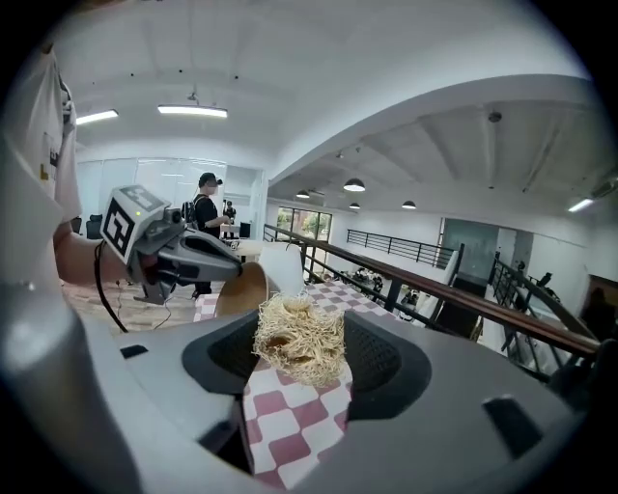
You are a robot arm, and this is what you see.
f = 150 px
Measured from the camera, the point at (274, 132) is 3.193 m away.
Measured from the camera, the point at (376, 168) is 4.666 m away.
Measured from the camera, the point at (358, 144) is 3.469 m away.
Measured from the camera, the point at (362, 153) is 3.894 m away.
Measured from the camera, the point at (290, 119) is 2.549 m away.
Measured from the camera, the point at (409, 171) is 4.239 m away.
